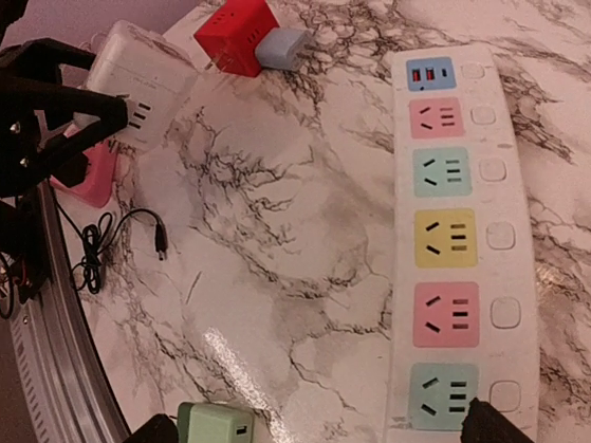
Which side of the plug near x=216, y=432 do I put my fingers on to slide it closer to the gripper, left or right, in the camera view?
Answer: left
With x counting up from the image's left edge, would assigning the plug's x to the white power strip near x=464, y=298 by mistake give an x that is too small or too large?
Answer: too small
If the image were mistakenly rotated 180 degrees, which side of centre would the white power strip land on, left or right?
Answer: left
